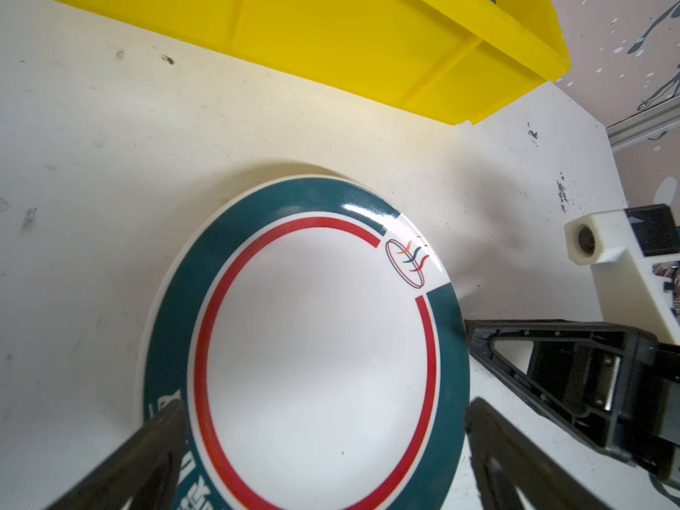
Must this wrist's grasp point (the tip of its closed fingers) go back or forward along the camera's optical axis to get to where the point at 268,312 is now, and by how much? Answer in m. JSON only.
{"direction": "forward", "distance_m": 0.064}

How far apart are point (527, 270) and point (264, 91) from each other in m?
0.315

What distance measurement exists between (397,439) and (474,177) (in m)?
0.248

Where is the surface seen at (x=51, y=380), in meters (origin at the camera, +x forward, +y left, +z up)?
(0.108, 0.114, -0.046)

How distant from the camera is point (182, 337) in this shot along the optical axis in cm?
13.0

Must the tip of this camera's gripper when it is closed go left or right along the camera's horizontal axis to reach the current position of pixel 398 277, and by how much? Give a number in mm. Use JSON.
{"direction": "right", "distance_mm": 49}

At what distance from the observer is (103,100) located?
13.7 cm

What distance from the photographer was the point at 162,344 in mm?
124

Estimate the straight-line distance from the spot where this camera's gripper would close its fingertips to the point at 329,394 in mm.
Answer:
82

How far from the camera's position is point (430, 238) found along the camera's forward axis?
9.92 inches

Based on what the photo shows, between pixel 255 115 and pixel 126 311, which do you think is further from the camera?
pixel 255 115

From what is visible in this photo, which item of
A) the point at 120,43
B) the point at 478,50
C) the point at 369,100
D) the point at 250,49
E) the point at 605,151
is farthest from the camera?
the point at 605,151

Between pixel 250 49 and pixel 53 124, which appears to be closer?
pixel 53 124

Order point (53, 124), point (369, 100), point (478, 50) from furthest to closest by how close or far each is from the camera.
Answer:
point (369, 100)
point (478, 50)
point (53, 124)

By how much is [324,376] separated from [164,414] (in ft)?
0.332

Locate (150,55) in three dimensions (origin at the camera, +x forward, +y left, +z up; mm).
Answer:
(155, 108, 106)

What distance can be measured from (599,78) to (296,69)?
629 mm

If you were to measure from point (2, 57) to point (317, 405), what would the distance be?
0.722 feet

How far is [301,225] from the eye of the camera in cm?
17.8

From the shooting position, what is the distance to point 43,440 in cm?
10.4

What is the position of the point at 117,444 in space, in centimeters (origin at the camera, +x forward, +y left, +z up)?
(11.6, 9.3, -7.4)

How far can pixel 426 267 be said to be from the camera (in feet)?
0.723

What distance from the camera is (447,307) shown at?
22.5cm

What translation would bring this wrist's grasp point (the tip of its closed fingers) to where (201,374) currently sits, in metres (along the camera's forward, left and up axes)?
(0.041, 0.061, -0.005)

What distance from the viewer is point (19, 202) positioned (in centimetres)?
11.2

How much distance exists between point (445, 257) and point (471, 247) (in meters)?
0.041

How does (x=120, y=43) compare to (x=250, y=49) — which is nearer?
(x=120, y=43)
